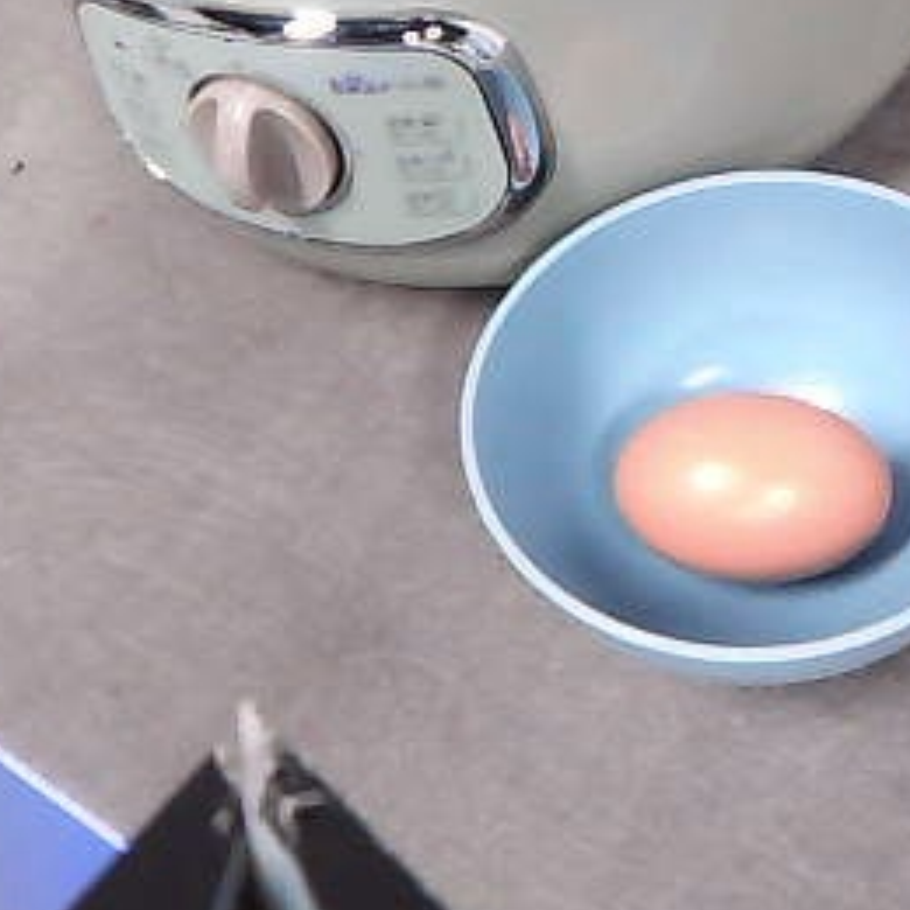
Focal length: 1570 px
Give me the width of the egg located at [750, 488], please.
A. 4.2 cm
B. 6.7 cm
A.
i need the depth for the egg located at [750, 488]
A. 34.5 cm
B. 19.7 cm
A.
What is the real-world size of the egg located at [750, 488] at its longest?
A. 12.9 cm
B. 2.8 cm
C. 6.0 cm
C.
